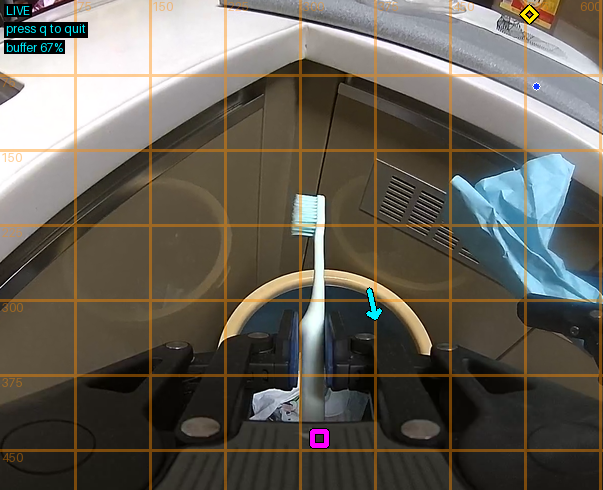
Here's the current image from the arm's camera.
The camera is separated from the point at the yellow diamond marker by 52.9 cm.
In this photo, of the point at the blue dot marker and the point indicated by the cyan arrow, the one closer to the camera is the point at the blue dot marker.
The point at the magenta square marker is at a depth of 5.9 cm.
